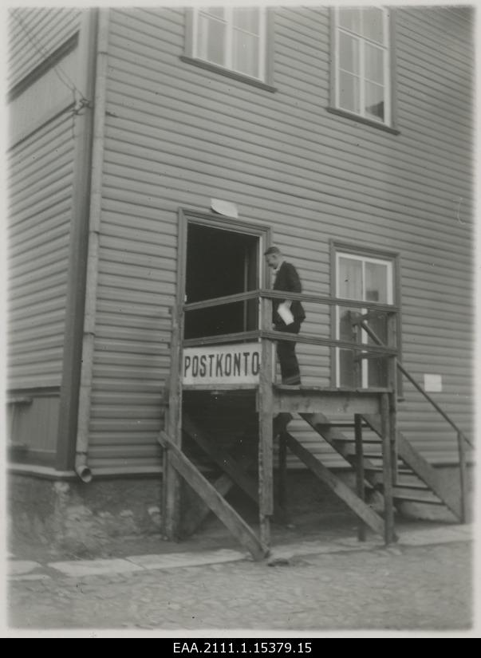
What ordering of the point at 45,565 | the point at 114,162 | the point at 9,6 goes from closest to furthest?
the point at 45,565 < the point at 114,162 < the point at 9,6

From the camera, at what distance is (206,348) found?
729 centimetres

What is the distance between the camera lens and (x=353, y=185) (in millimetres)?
10281

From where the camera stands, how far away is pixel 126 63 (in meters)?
8.06

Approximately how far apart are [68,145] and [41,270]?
1.50 metres

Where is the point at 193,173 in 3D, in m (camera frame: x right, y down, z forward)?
(-0.57, -1.88, 8.52)

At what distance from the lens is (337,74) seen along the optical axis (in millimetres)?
10297

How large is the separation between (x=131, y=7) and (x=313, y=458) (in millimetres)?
5577

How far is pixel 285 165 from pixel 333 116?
1.32 m

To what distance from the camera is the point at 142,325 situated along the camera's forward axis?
7812 millimetres

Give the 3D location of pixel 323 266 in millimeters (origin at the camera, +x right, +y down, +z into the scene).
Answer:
(1148, -861, 9727)

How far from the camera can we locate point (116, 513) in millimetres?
7348

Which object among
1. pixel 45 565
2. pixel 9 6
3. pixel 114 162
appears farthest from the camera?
pixel 9 6

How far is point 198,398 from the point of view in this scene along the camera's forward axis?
8.18m

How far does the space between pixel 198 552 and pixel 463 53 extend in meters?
9.71

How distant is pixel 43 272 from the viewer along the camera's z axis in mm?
8320

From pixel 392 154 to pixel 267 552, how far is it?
6.75m

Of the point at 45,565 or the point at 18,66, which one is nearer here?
the point at 45,565

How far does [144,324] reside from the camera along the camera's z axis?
7.83m

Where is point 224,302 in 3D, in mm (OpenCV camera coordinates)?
(-161, -265, 7082)

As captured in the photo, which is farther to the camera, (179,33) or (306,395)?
(179,33)

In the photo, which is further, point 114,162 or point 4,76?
point 4,76

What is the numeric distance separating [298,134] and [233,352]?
13.5 feet
